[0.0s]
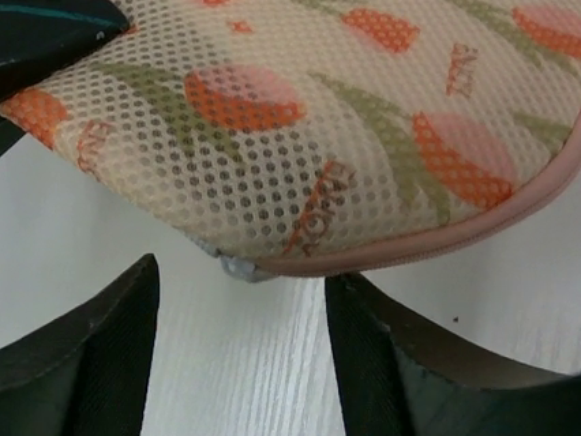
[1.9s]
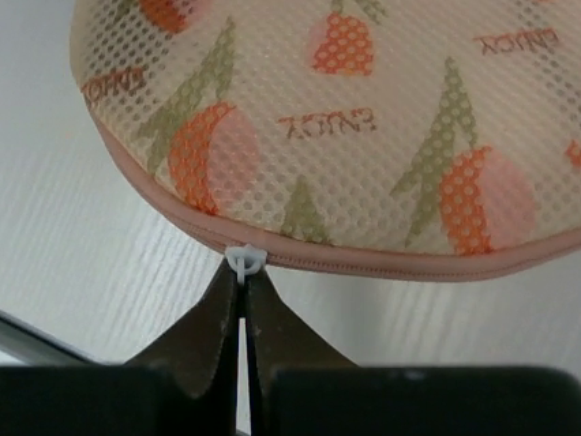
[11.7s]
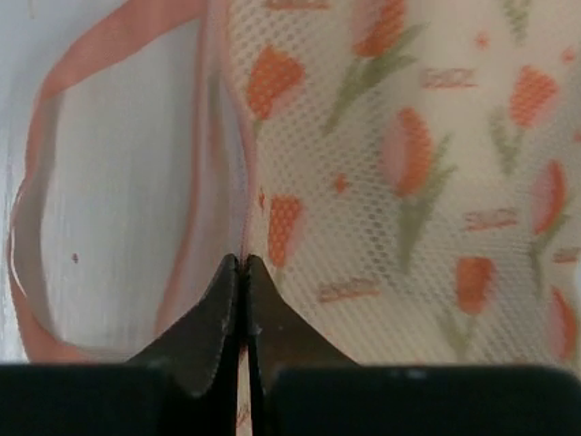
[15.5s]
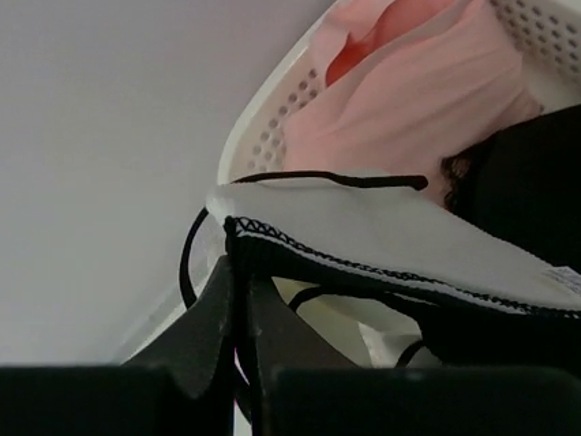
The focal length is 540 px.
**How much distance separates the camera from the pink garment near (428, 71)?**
30.2 cm

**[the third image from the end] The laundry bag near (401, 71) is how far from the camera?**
13.6 cm

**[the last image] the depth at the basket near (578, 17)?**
28.2 cm

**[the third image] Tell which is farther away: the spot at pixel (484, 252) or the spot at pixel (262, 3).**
The spot at pixel (484, 252)

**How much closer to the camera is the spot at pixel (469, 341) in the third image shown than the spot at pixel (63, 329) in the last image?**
24.4 cm

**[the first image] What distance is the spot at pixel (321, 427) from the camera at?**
21.7 cm

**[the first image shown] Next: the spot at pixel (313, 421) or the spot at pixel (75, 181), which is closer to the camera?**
The spot at pixel (313, 421)

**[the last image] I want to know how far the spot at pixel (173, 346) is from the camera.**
8.6 cm

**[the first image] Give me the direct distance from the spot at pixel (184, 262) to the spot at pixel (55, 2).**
13.6 cm

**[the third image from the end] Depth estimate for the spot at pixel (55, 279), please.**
22.1 cm

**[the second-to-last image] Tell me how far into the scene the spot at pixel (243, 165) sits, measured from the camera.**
18.6 cm

